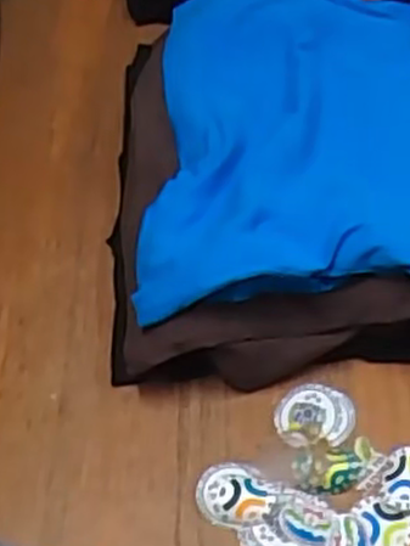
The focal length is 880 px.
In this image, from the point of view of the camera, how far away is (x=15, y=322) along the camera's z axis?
921 millimetres

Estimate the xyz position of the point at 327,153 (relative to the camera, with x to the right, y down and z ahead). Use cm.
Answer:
(13.2, -12.8, 93.2)

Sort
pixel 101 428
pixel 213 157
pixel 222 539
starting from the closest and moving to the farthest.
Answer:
pixel 222 539 → pixel 101 428 → pixel 213 157

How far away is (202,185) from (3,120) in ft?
1.15

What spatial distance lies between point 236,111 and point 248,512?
44.4 cm

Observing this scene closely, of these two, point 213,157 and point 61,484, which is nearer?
point 61,484

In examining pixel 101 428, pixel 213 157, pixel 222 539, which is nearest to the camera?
pixel 222 539

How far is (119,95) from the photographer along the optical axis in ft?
3.68

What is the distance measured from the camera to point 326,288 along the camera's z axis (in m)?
0.80

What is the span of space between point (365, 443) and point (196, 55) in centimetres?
50.7

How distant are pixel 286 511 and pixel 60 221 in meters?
0.44

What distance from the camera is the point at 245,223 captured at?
82.8cm

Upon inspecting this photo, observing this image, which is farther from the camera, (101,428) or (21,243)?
(21,243)

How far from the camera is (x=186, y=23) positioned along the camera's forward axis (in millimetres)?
1087

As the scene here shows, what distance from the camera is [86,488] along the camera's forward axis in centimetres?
79.5

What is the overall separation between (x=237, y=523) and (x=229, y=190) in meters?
0.32

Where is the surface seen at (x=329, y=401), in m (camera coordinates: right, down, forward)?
(0.116, 0.120, 0.815)

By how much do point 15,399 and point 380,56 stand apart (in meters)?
0.59

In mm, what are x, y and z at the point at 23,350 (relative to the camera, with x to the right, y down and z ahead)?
(-178, 77, 902)

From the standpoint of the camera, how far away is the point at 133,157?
37.60 inches

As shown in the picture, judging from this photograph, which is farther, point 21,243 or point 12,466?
point 21,243

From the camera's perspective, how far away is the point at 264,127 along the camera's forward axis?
0.95m

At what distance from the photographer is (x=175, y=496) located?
780mm
